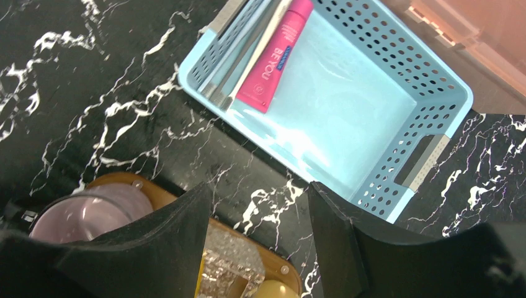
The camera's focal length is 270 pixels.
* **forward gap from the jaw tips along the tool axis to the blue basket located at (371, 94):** 23 cm.
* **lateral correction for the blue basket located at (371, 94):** Right.
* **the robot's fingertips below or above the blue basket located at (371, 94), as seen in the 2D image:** Below.
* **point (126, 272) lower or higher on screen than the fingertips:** Lower.
